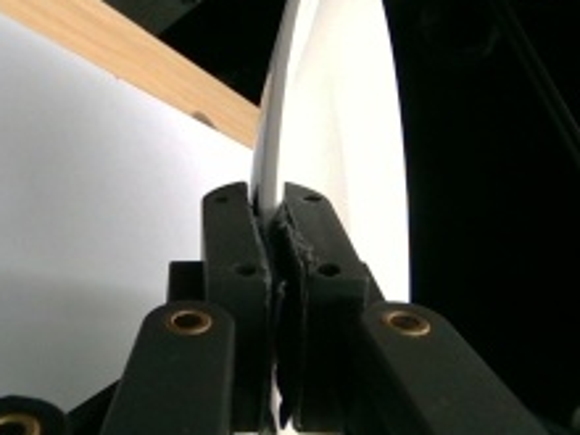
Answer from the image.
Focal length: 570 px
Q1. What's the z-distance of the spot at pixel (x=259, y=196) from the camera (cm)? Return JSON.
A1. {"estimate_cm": 11.8}

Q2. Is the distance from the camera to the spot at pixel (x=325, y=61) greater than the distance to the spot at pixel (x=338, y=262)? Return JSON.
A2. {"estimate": true}

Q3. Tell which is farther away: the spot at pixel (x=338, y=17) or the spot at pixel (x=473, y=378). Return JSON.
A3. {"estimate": "spot at pixel (x=338, y=17)"}

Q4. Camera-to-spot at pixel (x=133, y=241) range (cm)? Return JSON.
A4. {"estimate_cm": 31.1}

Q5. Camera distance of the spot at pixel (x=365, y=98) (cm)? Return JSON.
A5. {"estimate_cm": 24.1}

